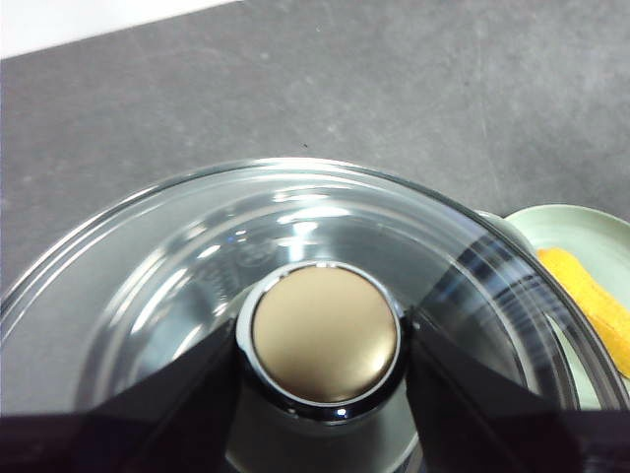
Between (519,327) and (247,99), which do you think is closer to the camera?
(519,327)

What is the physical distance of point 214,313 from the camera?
0.592 feet

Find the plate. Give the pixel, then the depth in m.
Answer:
(581, 231), 0.441 m

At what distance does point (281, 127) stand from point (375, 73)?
15.7 cm

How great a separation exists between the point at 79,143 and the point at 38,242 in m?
0.127

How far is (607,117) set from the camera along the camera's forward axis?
1.806ft

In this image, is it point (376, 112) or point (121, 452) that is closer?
point (121, 452)

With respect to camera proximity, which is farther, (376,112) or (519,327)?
(376,112)

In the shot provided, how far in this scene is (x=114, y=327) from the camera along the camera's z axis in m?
0.171

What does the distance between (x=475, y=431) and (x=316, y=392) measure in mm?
34

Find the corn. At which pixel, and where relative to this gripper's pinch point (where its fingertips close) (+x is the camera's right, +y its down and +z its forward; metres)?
(595, 301), offset (0.227, 0.026, 0.241)

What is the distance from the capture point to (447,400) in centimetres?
9.0

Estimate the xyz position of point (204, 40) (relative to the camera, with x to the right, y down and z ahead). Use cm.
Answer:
(-15.6, -26.0, 59.4)

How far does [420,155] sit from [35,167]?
407mm

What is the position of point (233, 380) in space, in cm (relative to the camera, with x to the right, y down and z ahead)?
(-2.2, 3.5, 11.0)

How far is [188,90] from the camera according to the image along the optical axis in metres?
0.539

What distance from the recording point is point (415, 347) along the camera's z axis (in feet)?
0.352

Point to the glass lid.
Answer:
[177, 267]

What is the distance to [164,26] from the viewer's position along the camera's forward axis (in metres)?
0.607

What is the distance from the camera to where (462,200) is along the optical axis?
0.467 metres
